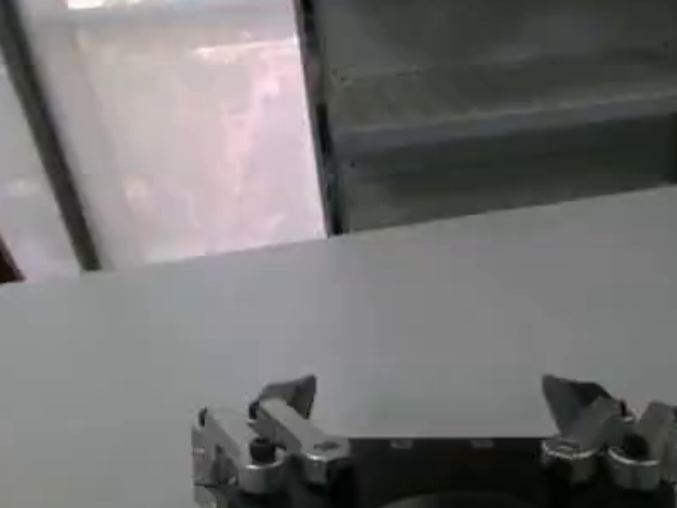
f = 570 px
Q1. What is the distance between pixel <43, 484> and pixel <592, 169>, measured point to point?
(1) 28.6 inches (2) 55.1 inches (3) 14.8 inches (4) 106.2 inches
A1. (2)

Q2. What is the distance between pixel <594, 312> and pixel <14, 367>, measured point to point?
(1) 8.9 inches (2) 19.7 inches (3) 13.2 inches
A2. (3)

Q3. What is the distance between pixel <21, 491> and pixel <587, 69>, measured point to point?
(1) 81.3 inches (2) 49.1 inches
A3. (2)

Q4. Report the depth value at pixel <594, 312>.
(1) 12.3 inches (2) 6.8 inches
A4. (1)

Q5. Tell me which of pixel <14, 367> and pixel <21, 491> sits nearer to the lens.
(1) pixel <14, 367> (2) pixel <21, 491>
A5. (2)

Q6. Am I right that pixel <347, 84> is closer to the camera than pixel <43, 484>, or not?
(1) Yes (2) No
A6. (2)

